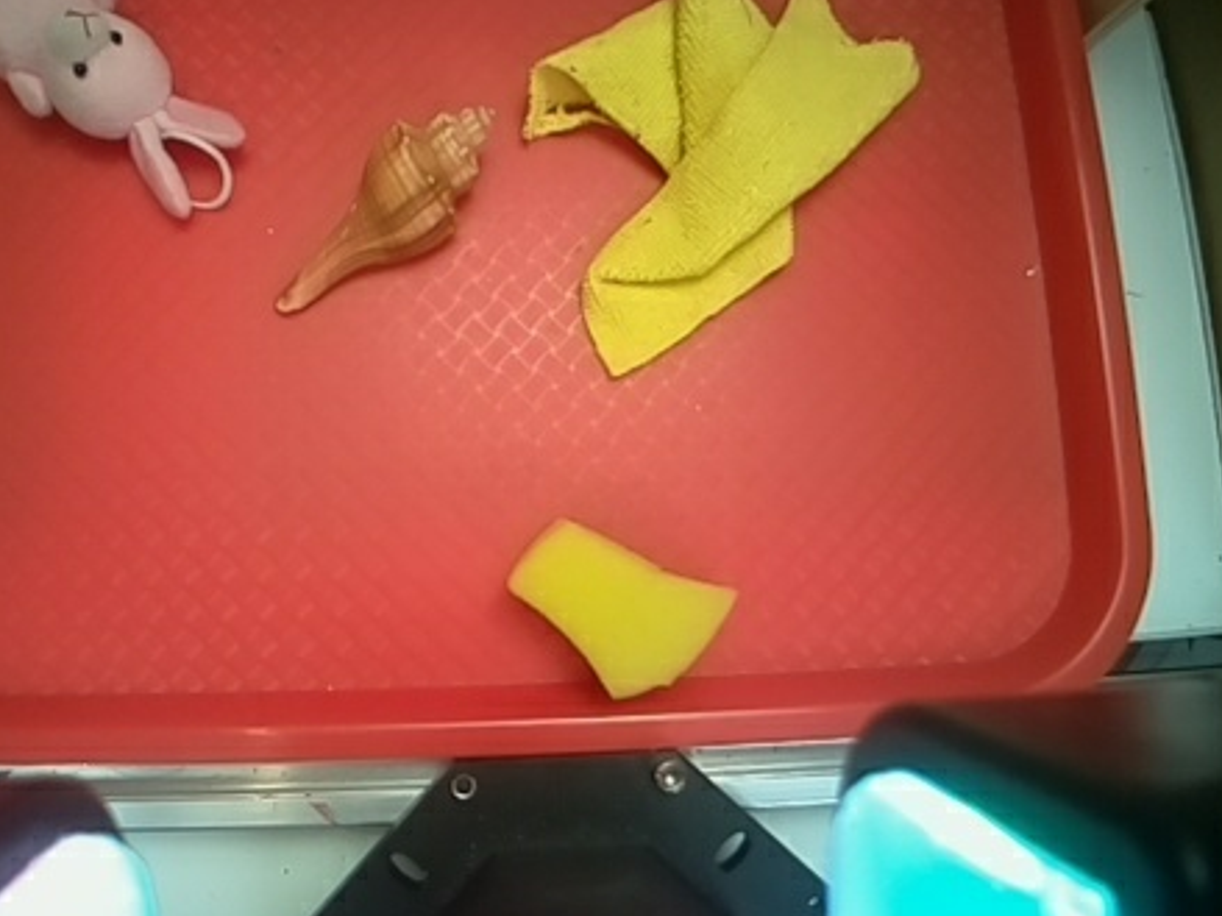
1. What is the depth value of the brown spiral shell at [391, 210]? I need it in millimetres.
around 263mm
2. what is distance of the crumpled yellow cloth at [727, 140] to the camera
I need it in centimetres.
around 26.5cm
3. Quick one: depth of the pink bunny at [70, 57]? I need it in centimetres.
around 25.9cm
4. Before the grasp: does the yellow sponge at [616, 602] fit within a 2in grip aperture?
yes
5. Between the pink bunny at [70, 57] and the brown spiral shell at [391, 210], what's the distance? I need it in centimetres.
around 10.4cm
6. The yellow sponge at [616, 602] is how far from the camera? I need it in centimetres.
around 25.4cm
